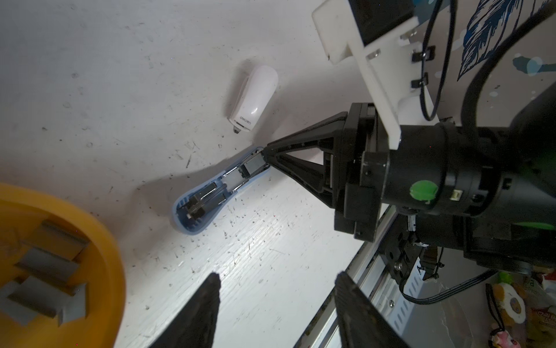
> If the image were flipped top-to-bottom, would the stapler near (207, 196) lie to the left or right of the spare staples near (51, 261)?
right
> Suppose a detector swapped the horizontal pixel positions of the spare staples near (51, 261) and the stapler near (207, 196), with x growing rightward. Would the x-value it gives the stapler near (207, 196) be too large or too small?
too small
